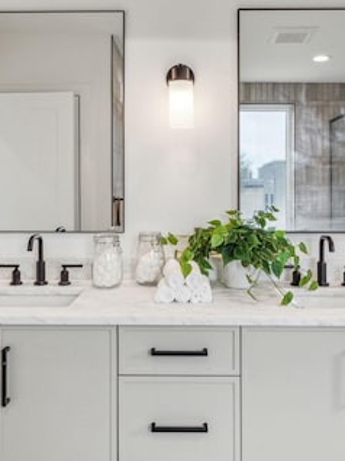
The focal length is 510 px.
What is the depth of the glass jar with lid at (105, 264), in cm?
203.9
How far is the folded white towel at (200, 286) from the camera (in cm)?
173.9
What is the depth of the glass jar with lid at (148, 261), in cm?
207.0
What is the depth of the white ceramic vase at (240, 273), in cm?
199.4
